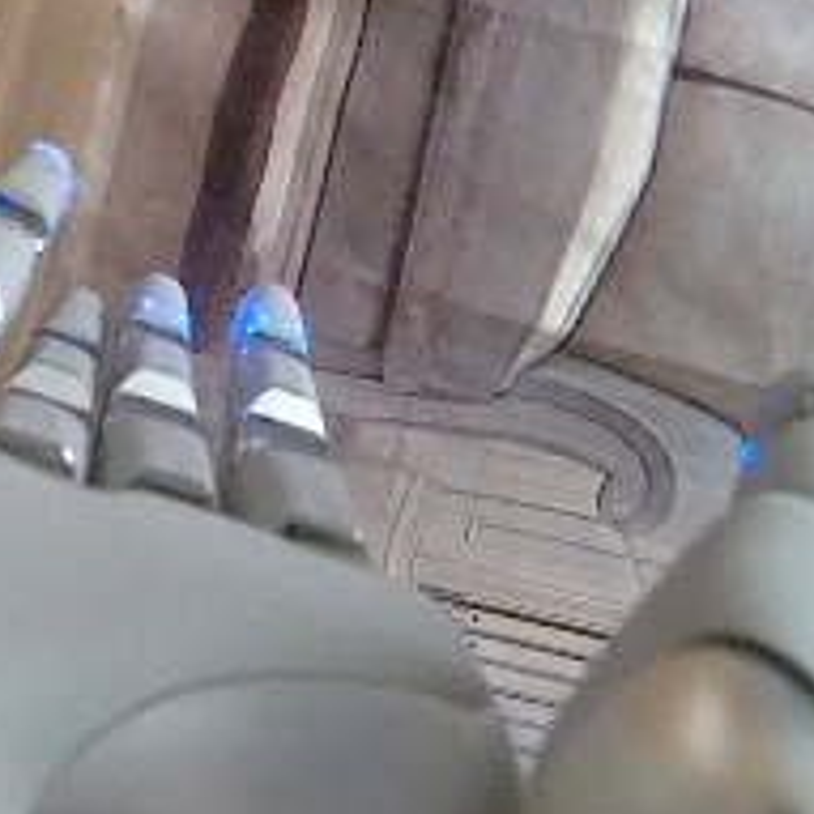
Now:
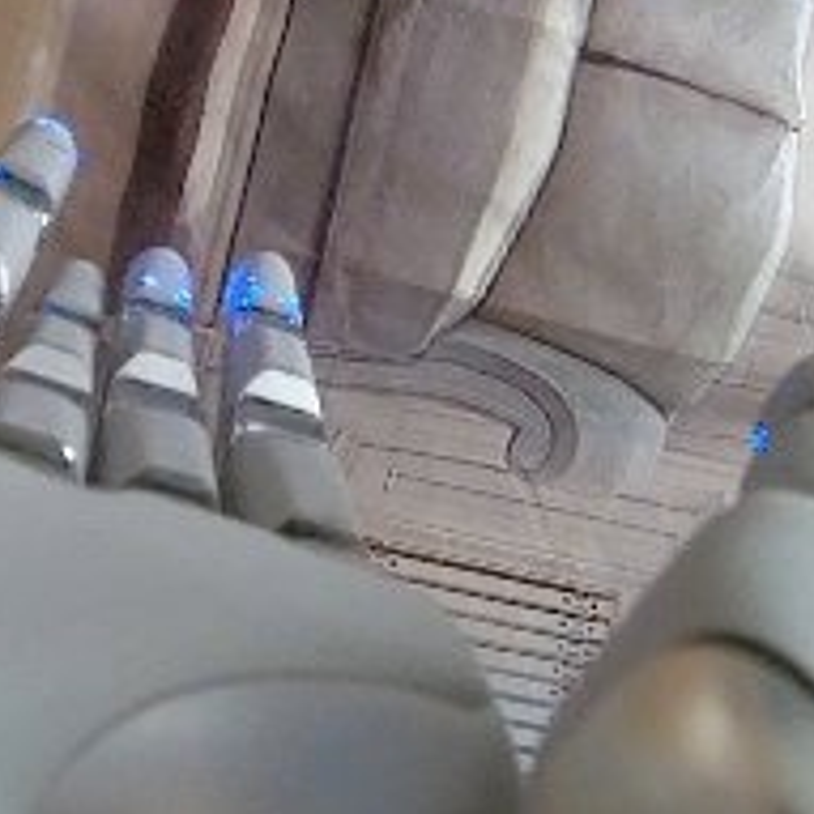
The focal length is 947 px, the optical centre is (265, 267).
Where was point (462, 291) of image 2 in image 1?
[548, 324]
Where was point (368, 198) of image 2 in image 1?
[447, 224]
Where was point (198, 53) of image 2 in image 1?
[267, 78]
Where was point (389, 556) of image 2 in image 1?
[472, 611]
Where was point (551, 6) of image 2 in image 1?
[640, 21]
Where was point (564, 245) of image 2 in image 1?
[659, 274]
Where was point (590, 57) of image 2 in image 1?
[684, 74]
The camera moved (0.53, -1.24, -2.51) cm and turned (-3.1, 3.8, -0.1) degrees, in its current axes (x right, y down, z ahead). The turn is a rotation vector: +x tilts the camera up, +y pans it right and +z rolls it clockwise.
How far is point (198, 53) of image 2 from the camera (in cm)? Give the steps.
Match in image 1: (267, 78)
Lens distortion: small, but non-square pixels can throw off triangulation
Depth by eye ≈ 55.8 cm
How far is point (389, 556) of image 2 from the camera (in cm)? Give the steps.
Match in image 1: (472, 611)
Lens distortion: small, but non-square pixels can throw off triangulation
Depth by eye ≈ 60.6 cm
